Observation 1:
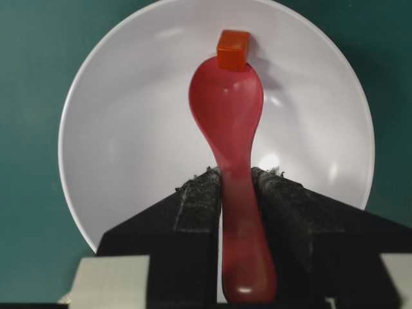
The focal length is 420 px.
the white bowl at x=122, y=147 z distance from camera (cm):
24
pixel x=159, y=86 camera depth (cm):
24
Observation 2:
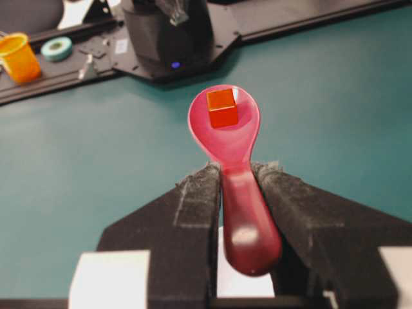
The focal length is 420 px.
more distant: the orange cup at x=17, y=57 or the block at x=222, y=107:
orange cup
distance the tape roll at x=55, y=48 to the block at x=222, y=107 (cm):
62
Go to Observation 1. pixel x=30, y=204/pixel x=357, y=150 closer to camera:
pixel x=357, y=150
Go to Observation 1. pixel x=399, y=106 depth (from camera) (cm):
24
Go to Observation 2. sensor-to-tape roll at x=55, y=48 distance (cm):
72
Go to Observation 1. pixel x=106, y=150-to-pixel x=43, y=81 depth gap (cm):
5
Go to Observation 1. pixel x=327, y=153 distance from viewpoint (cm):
21
